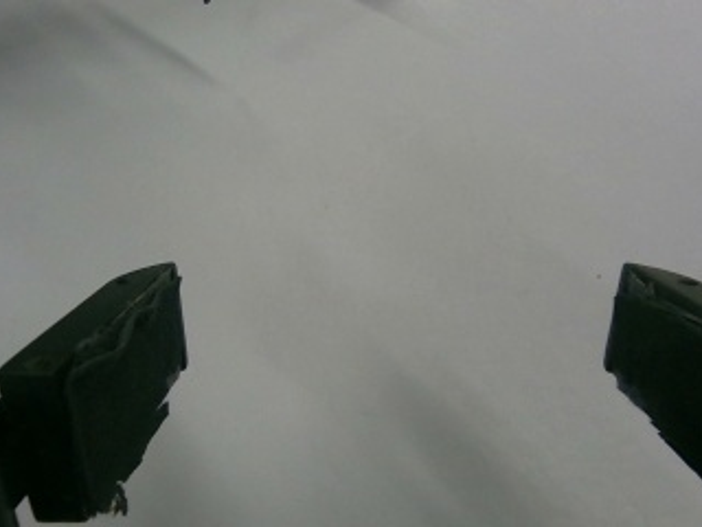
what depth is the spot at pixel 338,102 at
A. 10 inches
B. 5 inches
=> A
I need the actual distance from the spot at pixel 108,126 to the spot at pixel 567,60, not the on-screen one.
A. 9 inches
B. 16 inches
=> A
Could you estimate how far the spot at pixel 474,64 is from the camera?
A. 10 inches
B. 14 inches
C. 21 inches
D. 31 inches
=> A
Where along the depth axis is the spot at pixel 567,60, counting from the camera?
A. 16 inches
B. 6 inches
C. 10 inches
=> C
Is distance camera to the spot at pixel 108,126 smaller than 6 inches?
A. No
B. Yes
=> A
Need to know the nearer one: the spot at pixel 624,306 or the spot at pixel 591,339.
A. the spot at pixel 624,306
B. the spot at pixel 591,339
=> A
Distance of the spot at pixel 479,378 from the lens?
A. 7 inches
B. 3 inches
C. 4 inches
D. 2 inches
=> A
